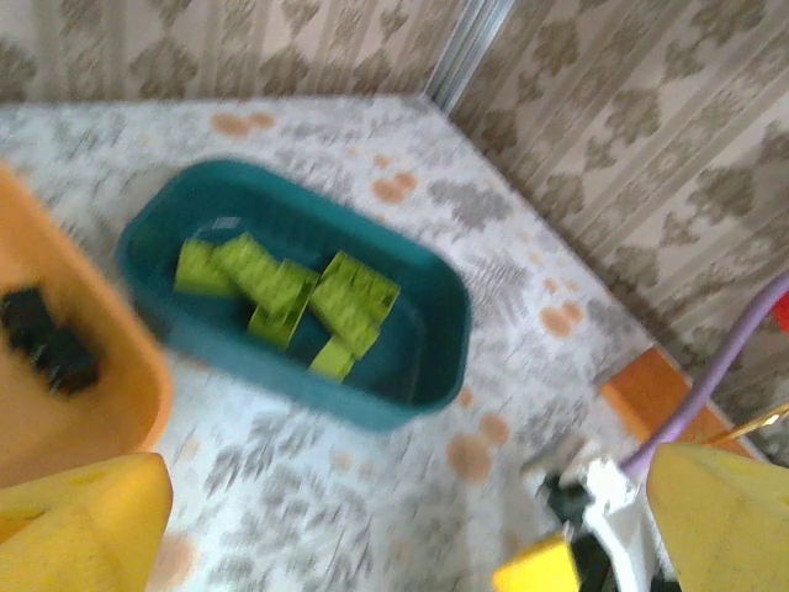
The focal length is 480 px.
Which vertical edge of the picture, left or right, is furthest from the lime green lego at (199,276)?
right

If this photo were mirrored by mistake, on which side of the lime green lego at (199,276) would the square lime brick at (376,290) appear, right or left?
left

